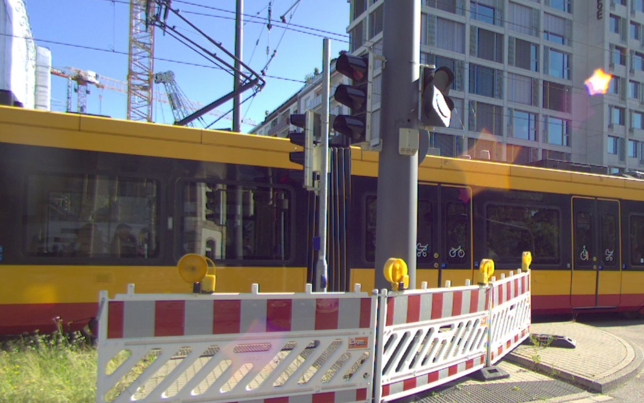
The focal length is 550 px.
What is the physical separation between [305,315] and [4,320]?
5.55m

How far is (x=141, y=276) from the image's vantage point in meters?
8.63

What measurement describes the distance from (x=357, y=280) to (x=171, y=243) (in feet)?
10.2

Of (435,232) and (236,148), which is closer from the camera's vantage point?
(236,148)

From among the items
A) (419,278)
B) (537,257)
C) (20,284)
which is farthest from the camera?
(537,257)

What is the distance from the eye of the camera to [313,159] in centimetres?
854

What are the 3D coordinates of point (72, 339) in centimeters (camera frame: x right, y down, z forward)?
(-348, 189, 822)

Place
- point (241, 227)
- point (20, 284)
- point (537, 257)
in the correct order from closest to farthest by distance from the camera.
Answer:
point (20, 284) < point (241, 227) < point (537, 257)

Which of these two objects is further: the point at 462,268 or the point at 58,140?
the point at 462,268

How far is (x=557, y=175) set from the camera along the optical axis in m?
11.5

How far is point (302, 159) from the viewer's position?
27.0 feet

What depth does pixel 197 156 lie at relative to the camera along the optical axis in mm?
9112

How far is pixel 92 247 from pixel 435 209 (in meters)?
5.79

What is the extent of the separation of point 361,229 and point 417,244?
3.86 feet

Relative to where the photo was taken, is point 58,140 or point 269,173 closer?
point 58,140

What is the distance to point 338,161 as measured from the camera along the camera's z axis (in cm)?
984

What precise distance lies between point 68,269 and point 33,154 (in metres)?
1.60

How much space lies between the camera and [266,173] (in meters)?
9.51

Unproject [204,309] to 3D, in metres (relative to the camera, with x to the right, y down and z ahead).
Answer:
(-0.85, 0.77, 4.20)

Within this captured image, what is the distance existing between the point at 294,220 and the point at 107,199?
2856 mm

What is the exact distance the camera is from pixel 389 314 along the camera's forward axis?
195 inches

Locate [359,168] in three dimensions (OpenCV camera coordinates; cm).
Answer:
(69, -57, 994)

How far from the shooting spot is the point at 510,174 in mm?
11110
